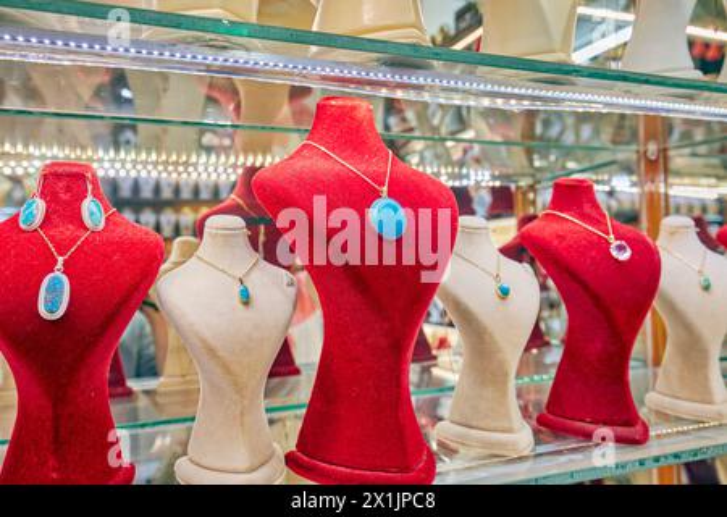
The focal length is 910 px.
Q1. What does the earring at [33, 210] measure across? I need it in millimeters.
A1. 17

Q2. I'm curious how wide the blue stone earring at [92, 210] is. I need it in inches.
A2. 0.7

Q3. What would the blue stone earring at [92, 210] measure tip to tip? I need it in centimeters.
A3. 4.2

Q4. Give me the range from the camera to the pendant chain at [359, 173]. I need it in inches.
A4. 29.3

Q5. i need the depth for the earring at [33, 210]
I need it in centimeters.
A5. 70.6

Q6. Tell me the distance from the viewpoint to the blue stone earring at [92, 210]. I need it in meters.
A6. 0.719

